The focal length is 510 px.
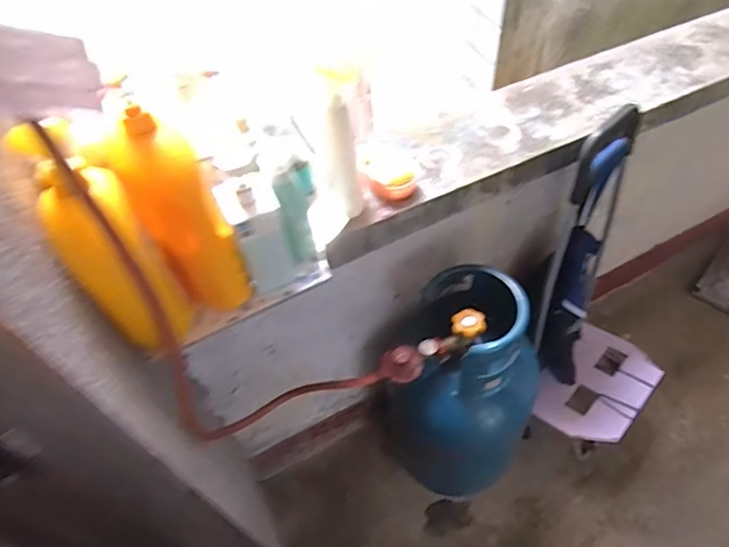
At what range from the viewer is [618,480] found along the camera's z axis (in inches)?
50.14

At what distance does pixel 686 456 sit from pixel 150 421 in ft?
4.493

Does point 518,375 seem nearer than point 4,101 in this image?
No

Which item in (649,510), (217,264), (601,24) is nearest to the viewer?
(217,264)

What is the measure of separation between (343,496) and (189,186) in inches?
40.05

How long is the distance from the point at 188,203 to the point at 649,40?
96.5 centimetres

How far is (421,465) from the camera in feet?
4.267

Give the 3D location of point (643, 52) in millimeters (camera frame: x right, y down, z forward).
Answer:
(552, -438, 976)

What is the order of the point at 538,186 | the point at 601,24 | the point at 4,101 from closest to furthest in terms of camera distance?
the point at 4,101 < the point at 538,186 < the point at 601,24

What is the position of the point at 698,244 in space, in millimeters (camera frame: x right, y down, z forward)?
(1110, -97, 1624)

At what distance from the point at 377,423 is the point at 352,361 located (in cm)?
29.9

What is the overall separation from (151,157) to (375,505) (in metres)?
1.070

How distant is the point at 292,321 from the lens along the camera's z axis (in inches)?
38.14

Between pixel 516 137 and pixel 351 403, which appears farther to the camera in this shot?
pixel 351 403

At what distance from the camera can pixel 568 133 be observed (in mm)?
872

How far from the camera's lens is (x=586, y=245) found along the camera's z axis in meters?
1.081

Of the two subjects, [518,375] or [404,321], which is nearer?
[518,375]

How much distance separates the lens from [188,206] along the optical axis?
562 mm

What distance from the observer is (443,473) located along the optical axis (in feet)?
4.233

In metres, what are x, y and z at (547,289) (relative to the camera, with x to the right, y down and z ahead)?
(0.360, 0.031, 0.985)

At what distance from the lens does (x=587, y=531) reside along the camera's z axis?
1211mm

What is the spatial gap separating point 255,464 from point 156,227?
0.867 m

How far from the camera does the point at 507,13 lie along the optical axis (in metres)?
2.066
